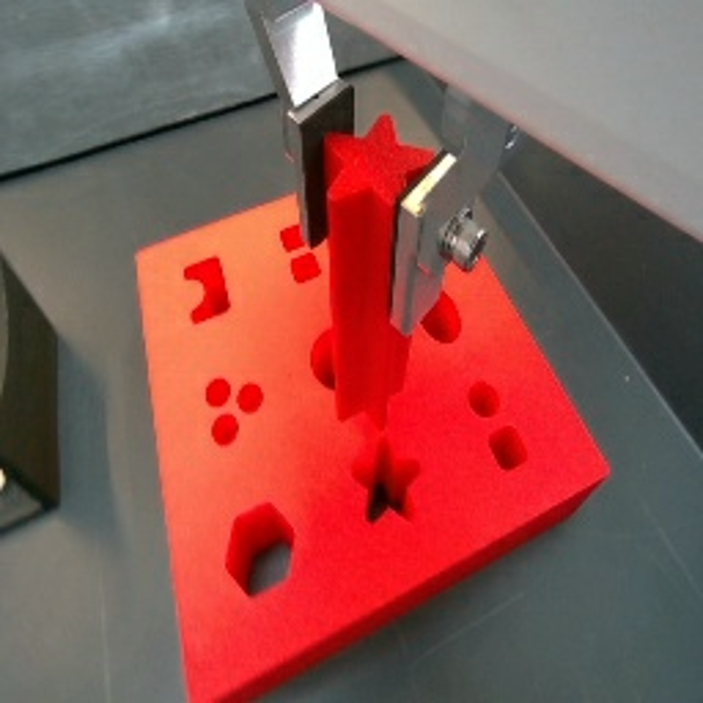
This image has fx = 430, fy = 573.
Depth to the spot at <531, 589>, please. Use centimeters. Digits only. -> 24.9
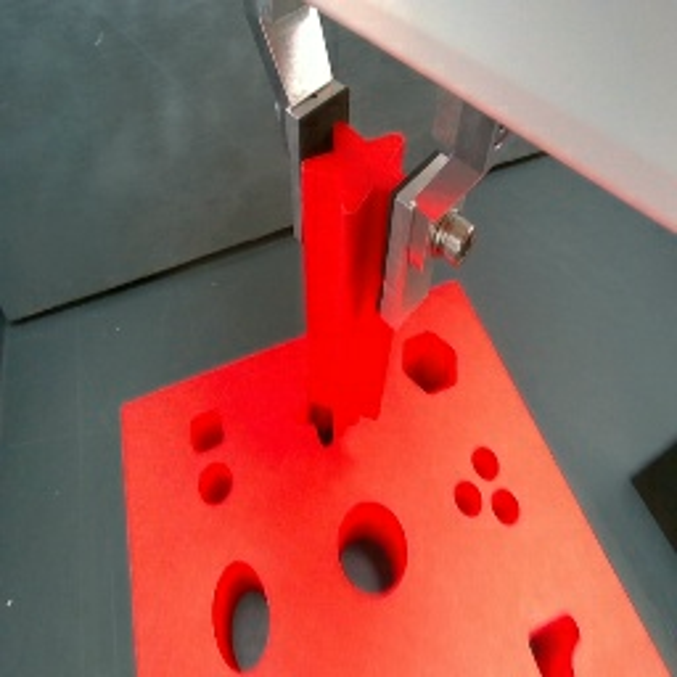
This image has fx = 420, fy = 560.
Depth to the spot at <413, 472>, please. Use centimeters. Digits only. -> 22.8
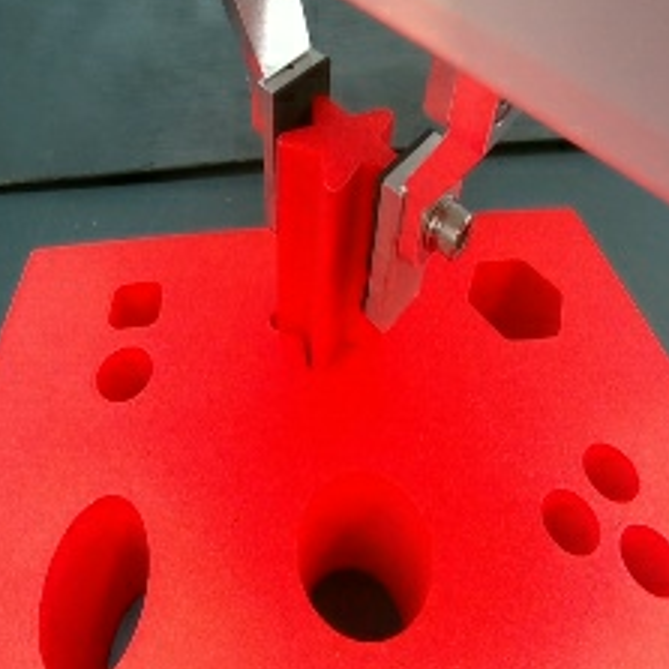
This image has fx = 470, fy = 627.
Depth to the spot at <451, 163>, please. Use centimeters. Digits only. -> 10.8
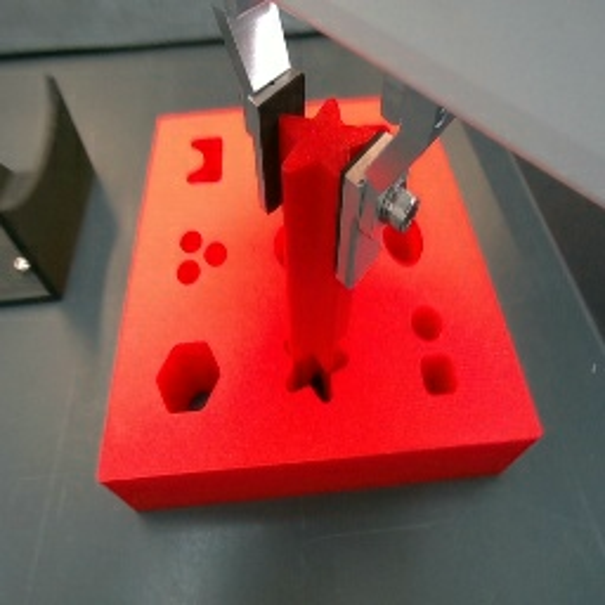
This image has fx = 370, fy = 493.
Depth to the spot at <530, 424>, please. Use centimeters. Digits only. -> 18.9
